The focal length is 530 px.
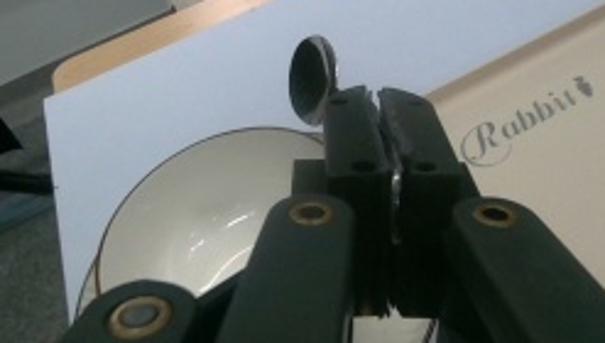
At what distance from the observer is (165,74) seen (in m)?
0.46

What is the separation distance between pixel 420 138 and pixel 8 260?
1.46 meters

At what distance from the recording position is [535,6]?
0.40 m

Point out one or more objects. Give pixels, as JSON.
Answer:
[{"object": "spoon", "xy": [314, 79]}]

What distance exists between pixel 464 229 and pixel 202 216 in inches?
8.15

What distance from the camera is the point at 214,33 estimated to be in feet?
1.59

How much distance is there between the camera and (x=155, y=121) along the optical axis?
415 mm

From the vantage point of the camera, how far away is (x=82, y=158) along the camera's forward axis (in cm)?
40.5

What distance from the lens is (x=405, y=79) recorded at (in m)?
0.38

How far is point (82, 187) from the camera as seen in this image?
382 mm

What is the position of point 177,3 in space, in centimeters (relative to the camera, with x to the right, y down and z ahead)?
(-47.0, -63.7, 202.1)

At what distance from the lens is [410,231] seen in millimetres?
87

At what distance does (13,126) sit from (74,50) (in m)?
0.31

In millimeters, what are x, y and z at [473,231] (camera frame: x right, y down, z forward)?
(24, 8, 73)

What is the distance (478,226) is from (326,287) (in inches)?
0.98

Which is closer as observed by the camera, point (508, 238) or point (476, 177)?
point (508, 238)

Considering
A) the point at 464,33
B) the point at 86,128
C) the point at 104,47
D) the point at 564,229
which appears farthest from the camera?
the point at 104,47

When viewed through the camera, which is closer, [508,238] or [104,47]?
[508,238]
